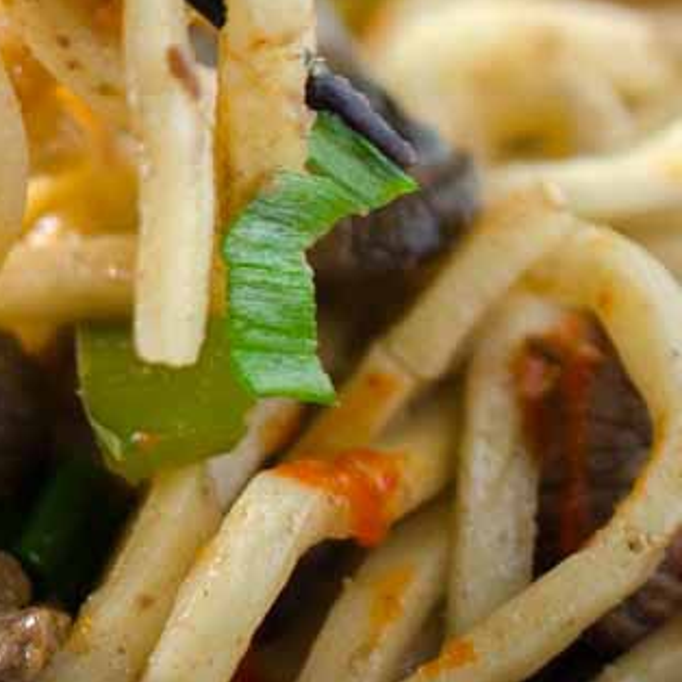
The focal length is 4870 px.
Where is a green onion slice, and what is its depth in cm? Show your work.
Location: (248, 322)
Edges: (116, 472), (376, 150)
Apparent span = √((376 − 116)² + (472 − 150)²) = 414 px
Actual span ≈ 3.3 cm
Distance from the camera = focal length × actual span / apparent span = 4870 × 3.3 / 414 = 38.8 cm
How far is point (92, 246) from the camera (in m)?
0.408
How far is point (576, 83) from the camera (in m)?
0.465
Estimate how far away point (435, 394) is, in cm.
41.6
